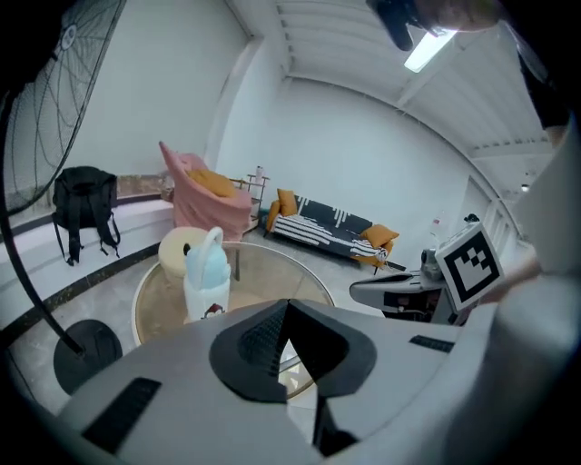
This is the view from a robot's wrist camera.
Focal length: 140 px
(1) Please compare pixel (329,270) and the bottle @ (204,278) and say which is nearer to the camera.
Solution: bottle @ (204,278)
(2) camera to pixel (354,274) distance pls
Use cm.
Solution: 160.7
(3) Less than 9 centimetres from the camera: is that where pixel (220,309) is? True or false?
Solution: false
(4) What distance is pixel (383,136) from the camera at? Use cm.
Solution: 166.1
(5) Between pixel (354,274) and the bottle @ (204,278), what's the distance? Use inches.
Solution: 70.2
